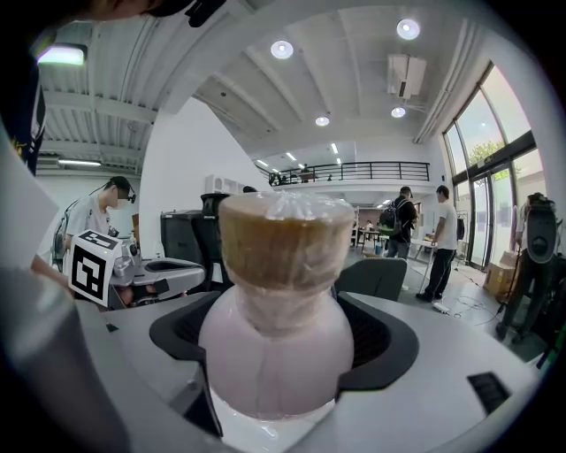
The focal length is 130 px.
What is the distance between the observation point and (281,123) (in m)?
4.867

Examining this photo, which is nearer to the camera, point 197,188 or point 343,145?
point 197,188

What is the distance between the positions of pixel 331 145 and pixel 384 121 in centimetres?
242.4

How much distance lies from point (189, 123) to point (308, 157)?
5.789 meters

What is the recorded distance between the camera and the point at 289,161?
6.755 metres

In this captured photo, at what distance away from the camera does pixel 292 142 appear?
5.248m

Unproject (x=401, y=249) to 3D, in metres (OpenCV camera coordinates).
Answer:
(1.693, 0.317, 1.491)

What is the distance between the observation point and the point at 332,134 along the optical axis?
15.085ft

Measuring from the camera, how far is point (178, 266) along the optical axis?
183 mm

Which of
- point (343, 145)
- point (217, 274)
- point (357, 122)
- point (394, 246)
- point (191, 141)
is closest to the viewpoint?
point (217, 274)

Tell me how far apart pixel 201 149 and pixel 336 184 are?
14.554 ft

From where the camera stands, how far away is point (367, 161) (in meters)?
4.371

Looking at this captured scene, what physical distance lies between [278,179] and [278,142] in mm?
1696

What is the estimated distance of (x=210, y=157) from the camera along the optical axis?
91.87 inches

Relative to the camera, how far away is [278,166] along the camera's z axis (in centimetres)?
707.6

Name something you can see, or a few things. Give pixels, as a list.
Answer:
- bottle (279, 355)

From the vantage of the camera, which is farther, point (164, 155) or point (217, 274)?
point (164, 155)

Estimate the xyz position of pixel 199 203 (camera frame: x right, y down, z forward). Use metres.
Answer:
(-1.534, -0.445, 2.294)
